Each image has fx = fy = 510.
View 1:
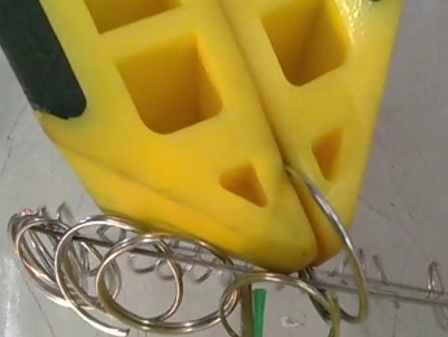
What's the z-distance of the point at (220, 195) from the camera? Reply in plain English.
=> The point at (220, 195) sits 6.3 cm from the camera.
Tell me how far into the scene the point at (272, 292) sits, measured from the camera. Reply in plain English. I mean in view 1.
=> The distance from the camera to the point at (272, 292) is 25.3 cm.
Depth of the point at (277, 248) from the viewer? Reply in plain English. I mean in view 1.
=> The point at (277, 248) sits 6.6 cm from the camera.
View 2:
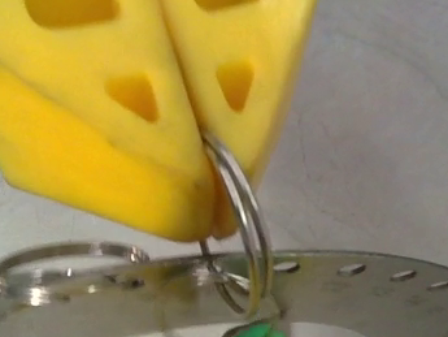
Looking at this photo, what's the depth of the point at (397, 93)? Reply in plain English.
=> The depth of the point at (397, 93) is 39.1 cm.
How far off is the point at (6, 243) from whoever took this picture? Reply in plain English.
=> In camera coordinates, the point at (6, 243) has a depth of 29.4 cm.
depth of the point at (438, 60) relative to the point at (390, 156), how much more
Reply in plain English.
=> Subtracting the depth of the point at (390, 156) from that of the point at (438, 60) gives 7.5 cm.
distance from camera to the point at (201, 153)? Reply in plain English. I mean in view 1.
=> From where the picture was taken, the point at (201, 153) is about 6.2 cm away.
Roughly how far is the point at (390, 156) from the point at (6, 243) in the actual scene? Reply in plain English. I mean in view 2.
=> As the crow flies, the point at (390, 156) to the point at (6, 243) is 24.9 cm.
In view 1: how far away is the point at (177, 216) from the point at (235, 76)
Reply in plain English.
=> The estimated distance from the point at (177, 216) to the point at (235, 76) is 1.9 cm.
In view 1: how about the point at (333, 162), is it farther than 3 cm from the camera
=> Yes.
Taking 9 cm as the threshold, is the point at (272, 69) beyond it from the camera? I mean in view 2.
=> No.
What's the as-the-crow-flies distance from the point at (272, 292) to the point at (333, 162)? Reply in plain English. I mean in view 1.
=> Between the point at (272, 292) and the point at (333, 162), the distance is 19.5 cm.
